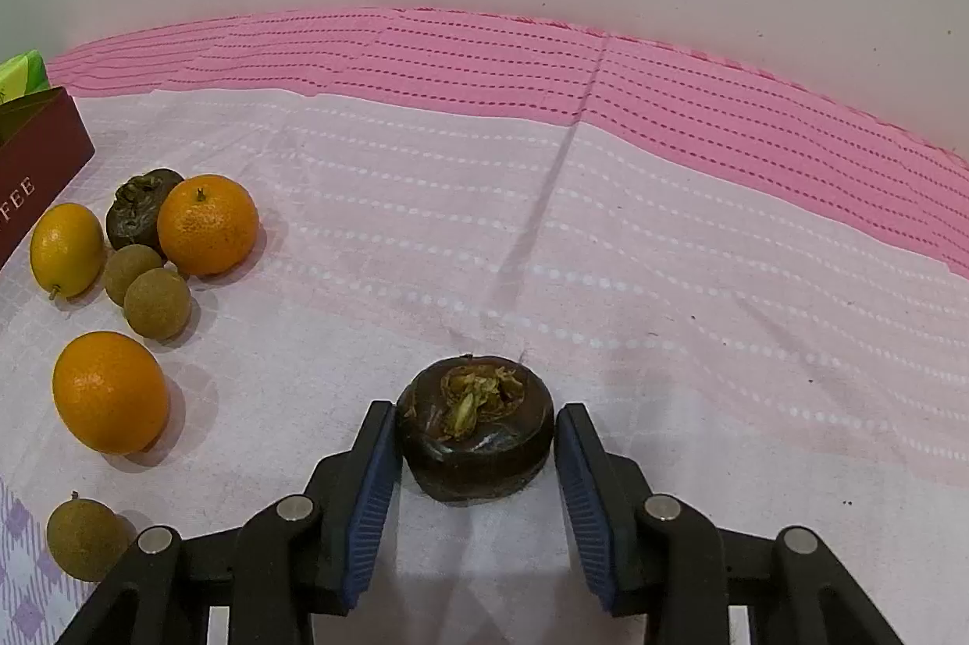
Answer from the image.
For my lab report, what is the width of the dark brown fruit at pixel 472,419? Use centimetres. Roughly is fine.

Best guess: 4 cm.

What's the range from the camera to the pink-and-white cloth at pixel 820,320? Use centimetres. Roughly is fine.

Estimated at 15 cm.

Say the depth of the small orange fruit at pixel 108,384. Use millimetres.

I'd estimate 100 mm.

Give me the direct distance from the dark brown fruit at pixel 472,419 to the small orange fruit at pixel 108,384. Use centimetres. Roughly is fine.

Just about 10 cm.

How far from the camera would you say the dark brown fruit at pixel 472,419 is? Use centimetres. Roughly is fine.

I'd say 10 cm.

